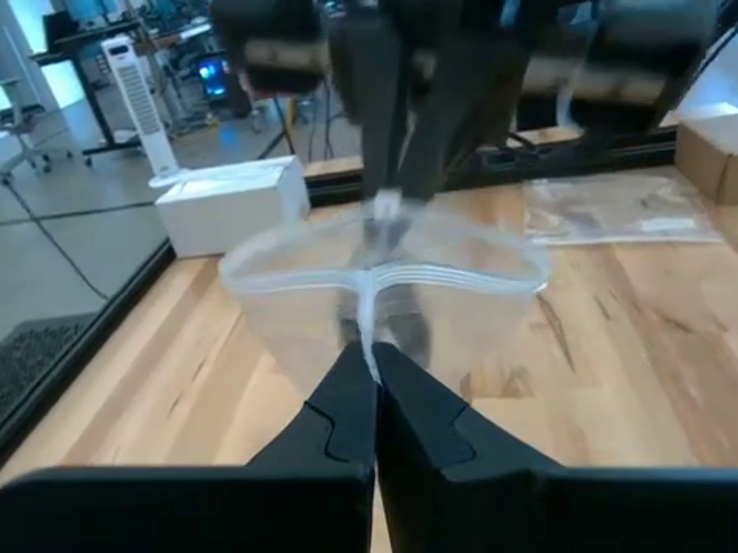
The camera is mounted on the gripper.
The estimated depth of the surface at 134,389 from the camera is 42.1cm.
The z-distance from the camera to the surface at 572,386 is 34.7cm.
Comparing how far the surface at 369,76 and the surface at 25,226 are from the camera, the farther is the surface at 25,226.
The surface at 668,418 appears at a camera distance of 31.5cm.
